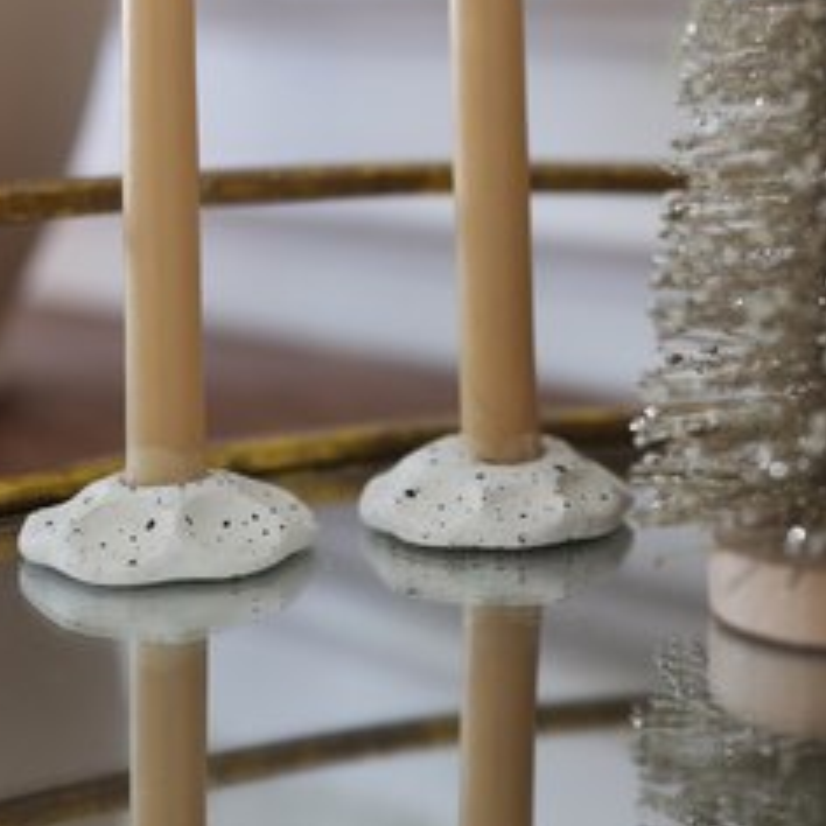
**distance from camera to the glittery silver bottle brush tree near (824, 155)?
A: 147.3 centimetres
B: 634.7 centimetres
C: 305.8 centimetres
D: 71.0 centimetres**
D

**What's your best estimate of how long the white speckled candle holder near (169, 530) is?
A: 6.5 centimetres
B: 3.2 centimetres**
A

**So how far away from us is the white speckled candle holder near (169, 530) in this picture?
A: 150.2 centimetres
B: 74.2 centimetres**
B

